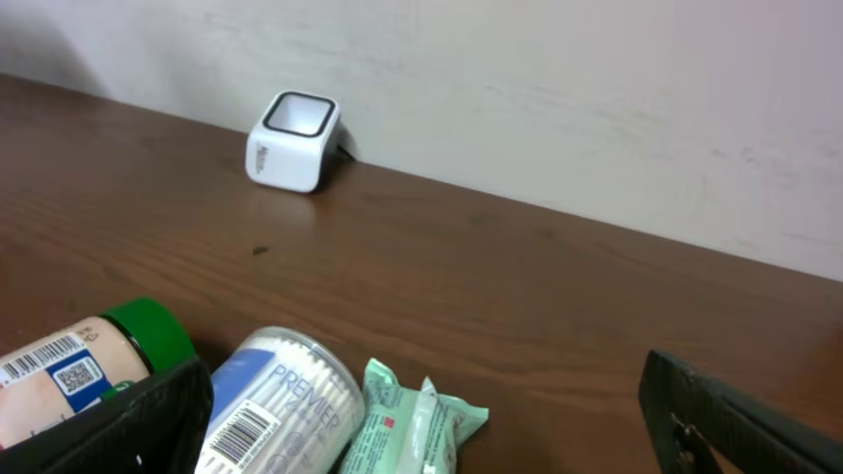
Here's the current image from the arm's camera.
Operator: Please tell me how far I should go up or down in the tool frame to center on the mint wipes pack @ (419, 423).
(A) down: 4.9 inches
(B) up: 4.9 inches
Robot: A
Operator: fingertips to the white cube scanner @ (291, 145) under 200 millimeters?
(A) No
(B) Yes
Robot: A
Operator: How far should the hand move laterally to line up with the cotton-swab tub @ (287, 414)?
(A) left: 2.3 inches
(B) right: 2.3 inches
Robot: A
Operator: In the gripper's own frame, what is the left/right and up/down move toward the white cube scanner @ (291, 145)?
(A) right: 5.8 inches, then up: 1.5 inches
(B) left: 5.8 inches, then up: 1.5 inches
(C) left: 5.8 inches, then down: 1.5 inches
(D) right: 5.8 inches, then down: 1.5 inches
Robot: C
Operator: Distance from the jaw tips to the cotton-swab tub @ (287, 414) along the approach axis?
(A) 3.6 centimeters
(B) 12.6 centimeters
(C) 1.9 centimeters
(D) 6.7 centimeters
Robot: D
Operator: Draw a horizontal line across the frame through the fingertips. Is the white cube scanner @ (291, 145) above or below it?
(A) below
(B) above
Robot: B
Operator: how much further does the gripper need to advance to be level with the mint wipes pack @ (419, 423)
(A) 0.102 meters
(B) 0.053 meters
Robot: A
